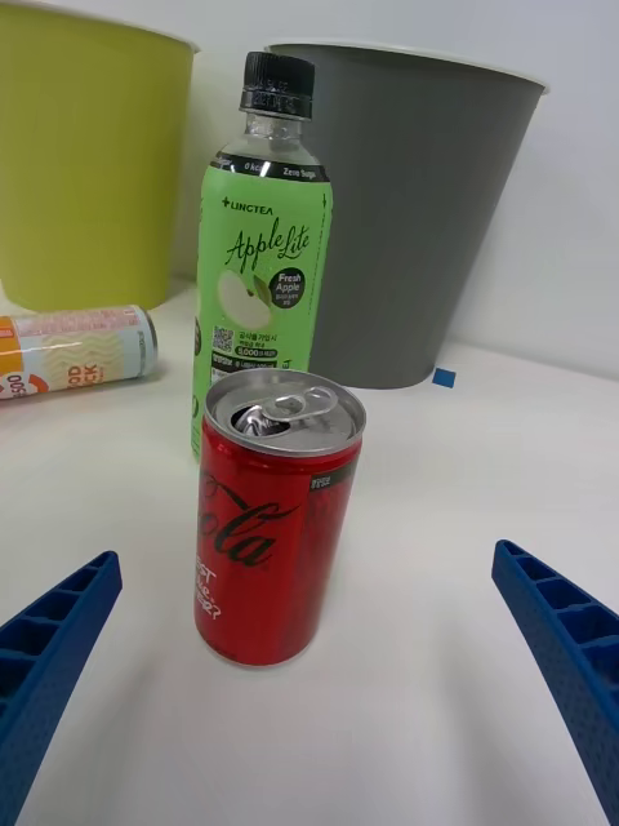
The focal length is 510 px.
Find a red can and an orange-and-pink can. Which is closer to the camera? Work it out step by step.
Red can: pixel (274, 516), depth ≈ 15.2 cm
Orange-and-pink can: pixel (71, 351), depth ≈ 32.5 cm
Comparison: 15.2 < 32.5
Closer: red can
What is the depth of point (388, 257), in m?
0.357
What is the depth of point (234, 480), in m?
0.149
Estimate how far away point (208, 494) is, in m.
0.161
